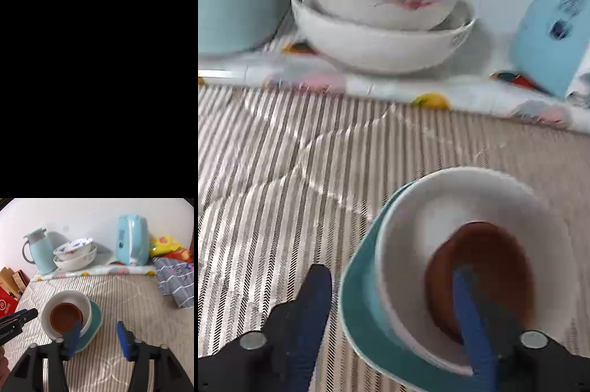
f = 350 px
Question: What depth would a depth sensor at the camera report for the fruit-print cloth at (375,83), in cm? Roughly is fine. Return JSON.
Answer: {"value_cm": 31}

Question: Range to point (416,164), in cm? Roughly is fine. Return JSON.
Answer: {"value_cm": 30}

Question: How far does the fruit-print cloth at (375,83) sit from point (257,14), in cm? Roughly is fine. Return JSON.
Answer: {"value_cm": 16}

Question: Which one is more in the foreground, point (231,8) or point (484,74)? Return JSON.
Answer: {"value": "point (231,8)"}

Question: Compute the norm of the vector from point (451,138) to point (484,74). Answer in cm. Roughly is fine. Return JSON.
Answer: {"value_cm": 13}

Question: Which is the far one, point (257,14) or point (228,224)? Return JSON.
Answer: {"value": "point (257,14)"}

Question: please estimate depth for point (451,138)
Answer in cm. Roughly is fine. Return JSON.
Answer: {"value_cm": 32}

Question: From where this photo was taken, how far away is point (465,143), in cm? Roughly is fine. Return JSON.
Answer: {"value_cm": 32}

